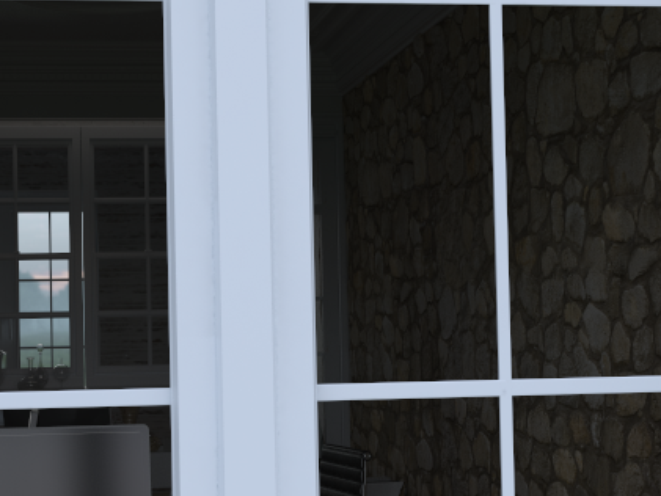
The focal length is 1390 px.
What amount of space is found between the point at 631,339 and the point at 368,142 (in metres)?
3.21

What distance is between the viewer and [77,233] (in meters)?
7.68

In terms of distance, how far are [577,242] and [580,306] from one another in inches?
8.1

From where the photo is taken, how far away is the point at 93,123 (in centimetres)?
778

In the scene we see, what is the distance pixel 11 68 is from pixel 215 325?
18.7 feet

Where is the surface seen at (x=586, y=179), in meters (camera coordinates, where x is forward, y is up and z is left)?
(4.43, 0.21, -0.79)

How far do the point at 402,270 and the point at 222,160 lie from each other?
186 inches

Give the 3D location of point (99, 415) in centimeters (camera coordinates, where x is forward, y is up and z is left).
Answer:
(564, -69, 95)

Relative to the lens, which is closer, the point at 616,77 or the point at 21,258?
the point at 616,77

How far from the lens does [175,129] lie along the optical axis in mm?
1853

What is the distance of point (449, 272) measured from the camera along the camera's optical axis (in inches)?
229

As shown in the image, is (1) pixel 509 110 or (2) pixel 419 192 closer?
(1) pixel 509 110

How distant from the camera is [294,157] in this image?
1885mm

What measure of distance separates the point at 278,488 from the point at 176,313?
0.89 ft

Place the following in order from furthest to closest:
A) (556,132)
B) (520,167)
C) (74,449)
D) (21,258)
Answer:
1. (21,258)
2. (520,167)
3. (556,132)
4. (74,449)

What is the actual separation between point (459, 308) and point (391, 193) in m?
1.18

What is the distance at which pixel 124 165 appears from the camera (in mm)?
7791

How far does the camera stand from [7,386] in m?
7.54

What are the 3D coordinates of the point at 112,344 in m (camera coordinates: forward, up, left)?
(7.71, -0.54, 1.22)

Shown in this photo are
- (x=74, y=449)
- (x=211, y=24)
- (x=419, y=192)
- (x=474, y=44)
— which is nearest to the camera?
(x=211, y=24)

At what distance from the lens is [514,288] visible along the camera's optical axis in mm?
5061

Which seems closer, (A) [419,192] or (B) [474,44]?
(B) [474,44]

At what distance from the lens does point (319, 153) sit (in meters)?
7.66
